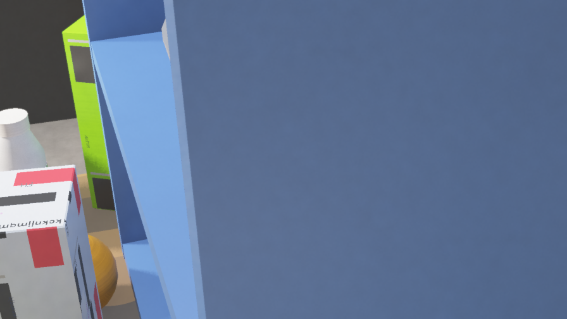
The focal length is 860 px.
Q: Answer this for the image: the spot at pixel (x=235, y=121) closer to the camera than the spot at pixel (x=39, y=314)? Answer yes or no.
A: yes
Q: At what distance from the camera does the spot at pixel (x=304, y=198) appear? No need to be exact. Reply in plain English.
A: The spot at pixel (x=304, y=198) appears at a camera distance of 0.26 m.
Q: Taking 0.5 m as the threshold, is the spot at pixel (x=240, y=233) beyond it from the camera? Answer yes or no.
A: no
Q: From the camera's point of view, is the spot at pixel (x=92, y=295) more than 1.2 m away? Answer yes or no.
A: no
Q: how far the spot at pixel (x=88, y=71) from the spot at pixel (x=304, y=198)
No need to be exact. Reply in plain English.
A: The real-world distance between the spot at pixel (x=88, y=71) and the spot at pixel (x=304, y=198) is approximately 0.55 m.
